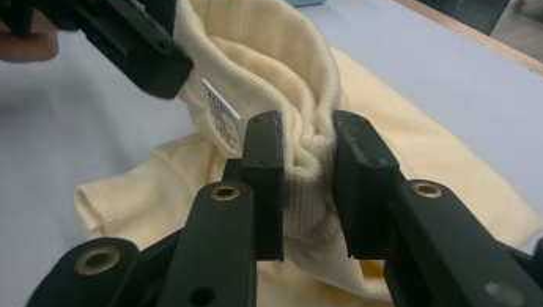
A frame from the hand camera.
How far back from the lens is point 421,22?
43.2 centimetres
Point 74,144 or point 274,66, which one's closer?
point 274,66
What is the distance between the camera and point 328,112?
10.0 centimetres
What distance separates point 376,2 from the camera?
46.6 centimetres
Could you estimate how far point 33,188 is from the camera?
18.8 centimetres
How far off is point 36,246 from whoever took this picture?
16.4 centimetres
